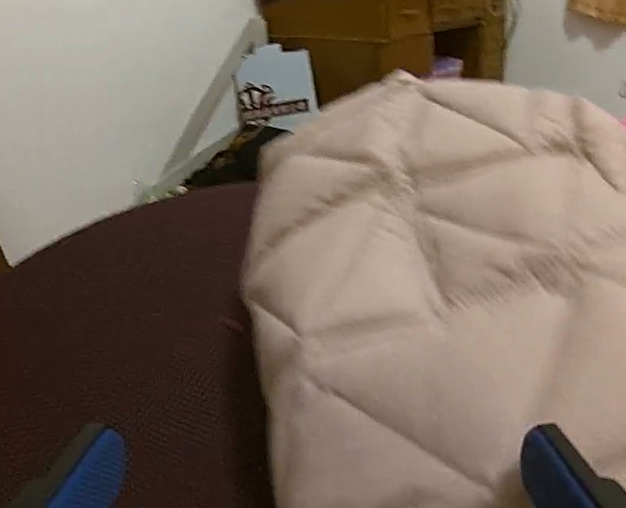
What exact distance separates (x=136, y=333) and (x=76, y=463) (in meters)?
0.23

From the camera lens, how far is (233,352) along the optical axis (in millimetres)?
281

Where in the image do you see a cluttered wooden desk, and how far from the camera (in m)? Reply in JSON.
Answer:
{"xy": [378, 26], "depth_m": 1.354}

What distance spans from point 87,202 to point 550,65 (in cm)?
209.0

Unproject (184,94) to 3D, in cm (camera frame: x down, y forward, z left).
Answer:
(-54.1, 149.9, 43.0)

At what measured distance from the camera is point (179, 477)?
215 mm

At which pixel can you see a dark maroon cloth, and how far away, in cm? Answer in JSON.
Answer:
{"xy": [83, 353], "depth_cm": 28.6}

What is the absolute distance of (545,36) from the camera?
75.84 inches

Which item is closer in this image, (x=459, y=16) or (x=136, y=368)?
(x=136, y=368)

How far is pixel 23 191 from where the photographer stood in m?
1.18

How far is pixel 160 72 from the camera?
4.601 feet

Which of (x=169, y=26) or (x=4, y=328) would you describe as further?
(x=169, y=26)

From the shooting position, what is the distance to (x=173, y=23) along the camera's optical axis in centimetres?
136.4

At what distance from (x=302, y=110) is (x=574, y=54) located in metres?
1.36

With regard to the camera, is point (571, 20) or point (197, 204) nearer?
point (197, 204)

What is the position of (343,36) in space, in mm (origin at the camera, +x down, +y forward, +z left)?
(-715, 1445, -97)

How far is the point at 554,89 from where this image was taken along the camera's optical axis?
2030 millimetres

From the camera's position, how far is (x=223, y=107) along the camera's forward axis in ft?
5.38

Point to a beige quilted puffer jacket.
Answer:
(488, 307)

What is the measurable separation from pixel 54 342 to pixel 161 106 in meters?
1.31
